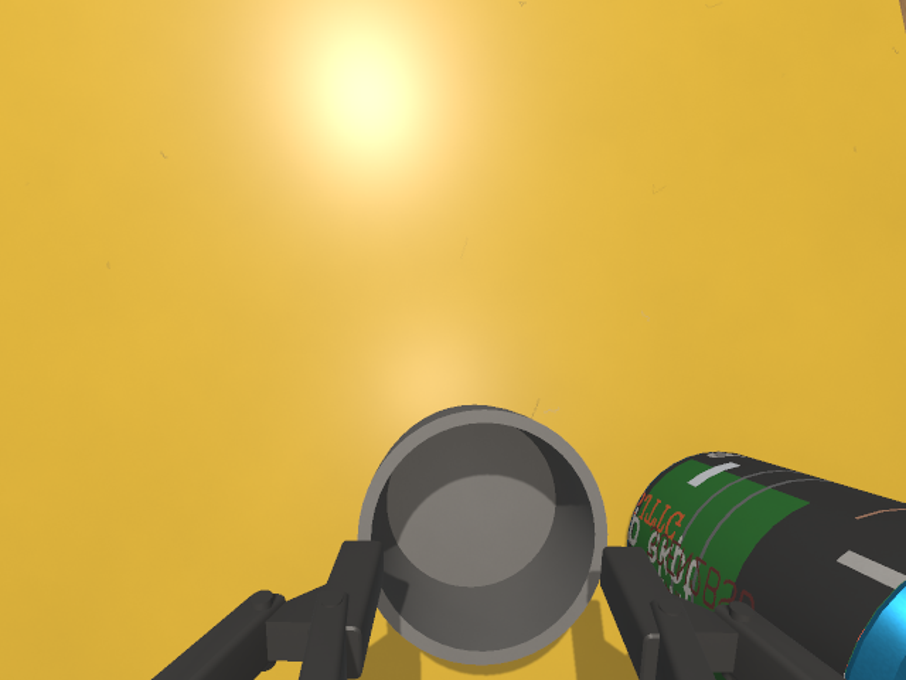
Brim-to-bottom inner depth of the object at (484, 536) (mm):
40
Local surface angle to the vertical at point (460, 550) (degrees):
90
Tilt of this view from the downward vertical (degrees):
4
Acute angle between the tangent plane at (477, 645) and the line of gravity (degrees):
3
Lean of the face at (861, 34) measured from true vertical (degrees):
90
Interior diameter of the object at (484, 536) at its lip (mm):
69
